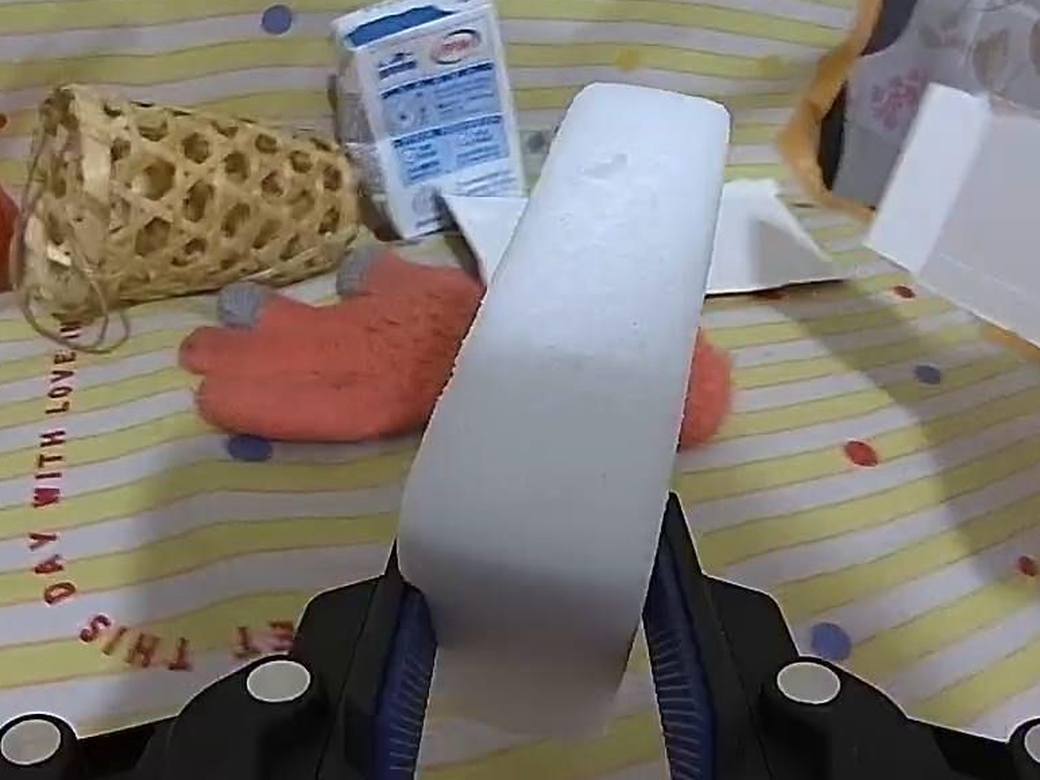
Q1. Does the white foam block at (533, 504) stretch wider than 0.062 m? (Y/N)
A1. N

Q2. the depth at the white foam block at (533, 504), in m?
A2. 0.094 m

